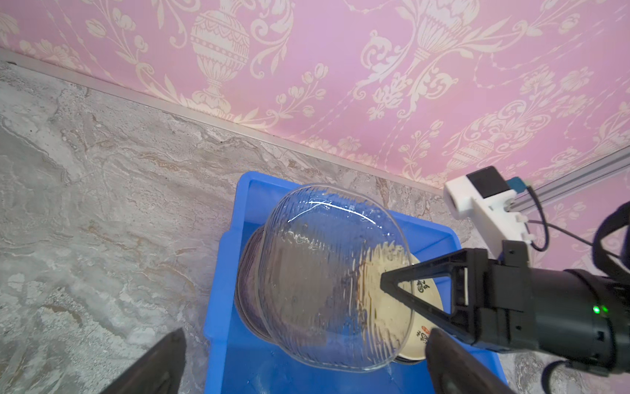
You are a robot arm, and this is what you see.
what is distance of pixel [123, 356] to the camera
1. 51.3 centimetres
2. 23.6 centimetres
2

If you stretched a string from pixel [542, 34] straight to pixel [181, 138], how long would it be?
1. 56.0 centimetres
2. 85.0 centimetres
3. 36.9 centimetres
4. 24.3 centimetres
1

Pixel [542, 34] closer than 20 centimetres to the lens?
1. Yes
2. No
2

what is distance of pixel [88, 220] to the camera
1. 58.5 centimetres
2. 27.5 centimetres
2

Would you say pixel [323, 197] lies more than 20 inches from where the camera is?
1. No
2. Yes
1

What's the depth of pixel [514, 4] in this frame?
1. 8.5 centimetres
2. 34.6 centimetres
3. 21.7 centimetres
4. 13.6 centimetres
2

